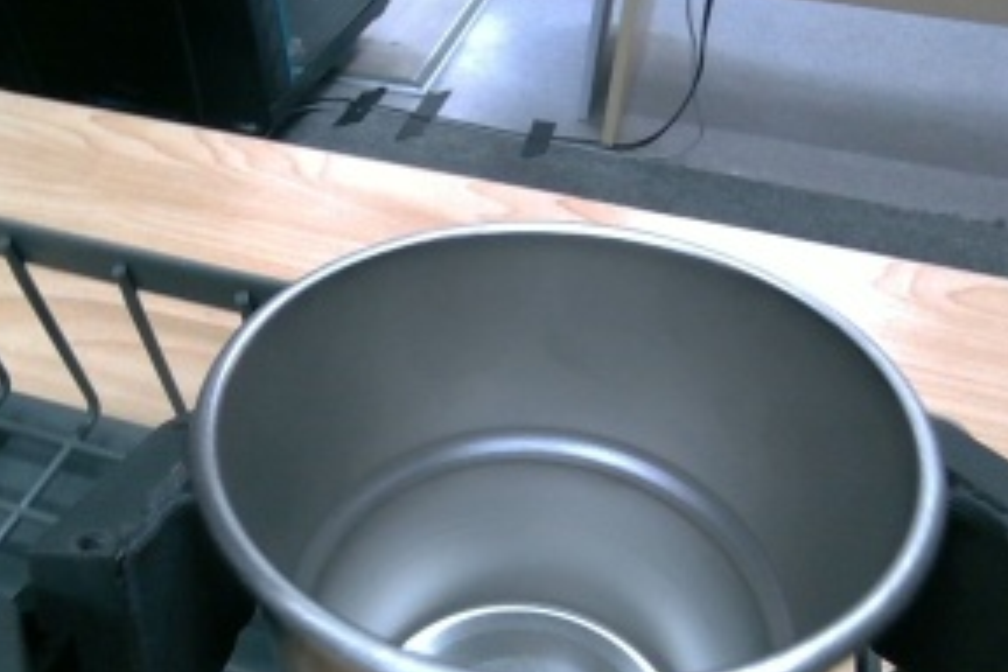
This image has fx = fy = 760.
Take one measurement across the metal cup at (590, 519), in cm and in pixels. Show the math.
Actual size ≈ 6.3 cm
Edges: (208, 519), (939, 519)
Size in the image = 939 − 208 = 731 px
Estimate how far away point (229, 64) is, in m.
1.370
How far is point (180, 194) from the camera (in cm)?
33.4
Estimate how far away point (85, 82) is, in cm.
138.2
